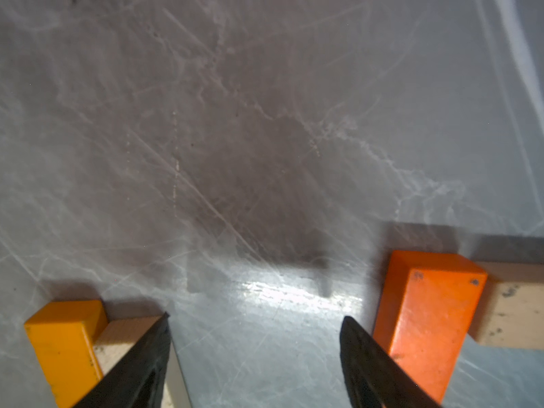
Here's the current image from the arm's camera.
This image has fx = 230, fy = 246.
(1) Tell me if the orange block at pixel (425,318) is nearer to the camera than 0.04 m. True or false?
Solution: False.
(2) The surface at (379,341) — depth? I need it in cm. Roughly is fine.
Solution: About 11 cm from the camera.
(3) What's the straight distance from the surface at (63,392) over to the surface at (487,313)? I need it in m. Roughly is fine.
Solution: About 0.19 m apart.
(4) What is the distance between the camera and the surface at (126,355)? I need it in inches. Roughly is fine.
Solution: Maybe 3 in.
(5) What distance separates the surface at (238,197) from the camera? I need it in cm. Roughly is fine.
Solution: Maybe 9 cm.
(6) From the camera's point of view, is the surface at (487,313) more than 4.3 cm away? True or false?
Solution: True.
